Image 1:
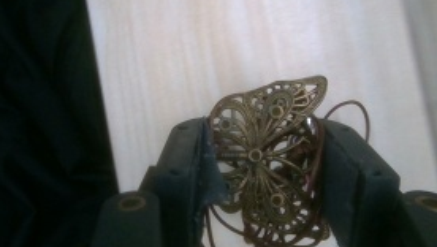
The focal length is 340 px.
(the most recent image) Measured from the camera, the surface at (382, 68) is 0.149 m away.
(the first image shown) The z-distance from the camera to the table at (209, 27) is 0.148 m.
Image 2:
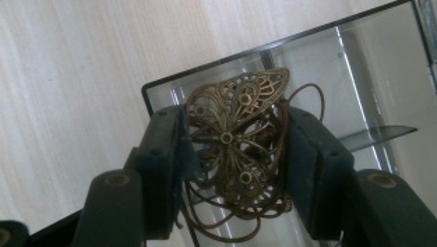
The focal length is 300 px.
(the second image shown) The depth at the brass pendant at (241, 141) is 0.101 m.
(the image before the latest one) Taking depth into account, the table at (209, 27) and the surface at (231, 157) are 0.063 m apart.
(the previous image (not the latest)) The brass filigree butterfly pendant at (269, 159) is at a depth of 0.107 m.
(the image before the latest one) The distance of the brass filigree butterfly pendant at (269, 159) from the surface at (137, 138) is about 0.064 m.
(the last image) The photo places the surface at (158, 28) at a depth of 0.168 m.
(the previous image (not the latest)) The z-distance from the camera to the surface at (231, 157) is 0.114 m.
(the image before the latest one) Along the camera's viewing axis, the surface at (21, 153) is 0.229 m out.
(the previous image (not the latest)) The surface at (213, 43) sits 0.148 m from the camera.
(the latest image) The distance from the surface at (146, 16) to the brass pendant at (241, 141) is 0.105 m.
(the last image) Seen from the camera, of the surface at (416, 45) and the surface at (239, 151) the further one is the surface at (416, 45).
